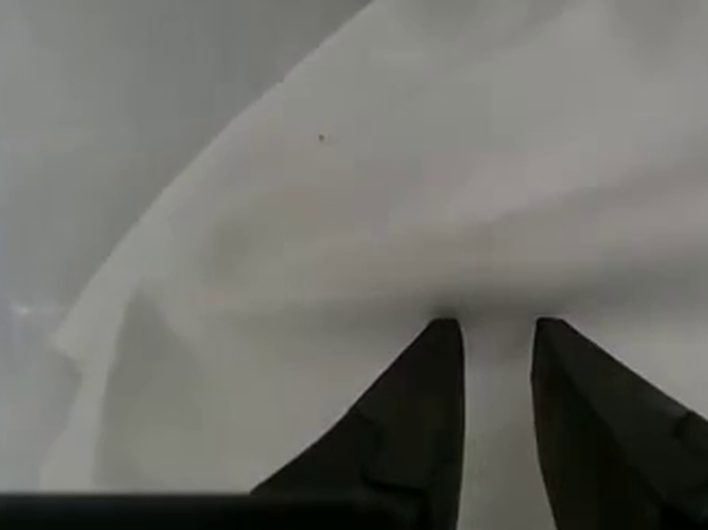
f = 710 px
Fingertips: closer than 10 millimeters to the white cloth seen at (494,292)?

nope

